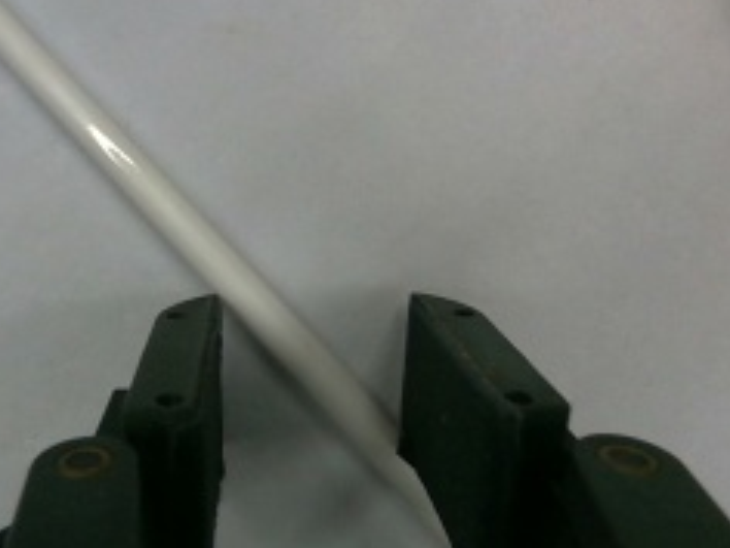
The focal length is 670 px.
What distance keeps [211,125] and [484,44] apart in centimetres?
4.4

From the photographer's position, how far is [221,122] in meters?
0.103

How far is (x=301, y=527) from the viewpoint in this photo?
10.9 centimetres

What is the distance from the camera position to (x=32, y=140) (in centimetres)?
9.8

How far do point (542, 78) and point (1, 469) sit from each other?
10.6cm

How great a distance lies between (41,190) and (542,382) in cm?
7.7

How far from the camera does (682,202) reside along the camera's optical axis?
118mm

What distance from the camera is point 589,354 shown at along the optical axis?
11.6 centimetres

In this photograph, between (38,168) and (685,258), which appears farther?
(685,258)

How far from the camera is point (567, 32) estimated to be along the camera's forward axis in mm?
112

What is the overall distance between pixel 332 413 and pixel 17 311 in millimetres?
53

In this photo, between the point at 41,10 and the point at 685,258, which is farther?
the point at 685,258

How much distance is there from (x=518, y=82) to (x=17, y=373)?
0.300 ft

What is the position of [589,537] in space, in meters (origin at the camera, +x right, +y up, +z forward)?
(0.020, -0.024, 0.064)

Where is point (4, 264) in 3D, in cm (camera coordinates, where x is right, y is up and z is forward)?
(-5.6, 0.2, 9.8)

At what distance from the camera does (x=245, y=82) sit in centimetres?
10.4

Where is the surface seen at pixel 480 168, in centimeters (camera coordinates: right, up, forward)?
(1.8, 1.6, 11.1)

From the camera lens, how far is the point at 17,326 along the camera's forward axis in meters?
0.099

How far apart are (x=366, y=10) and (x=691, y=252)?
6.5 cm

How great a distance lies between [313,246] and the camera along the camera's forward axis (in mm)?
107
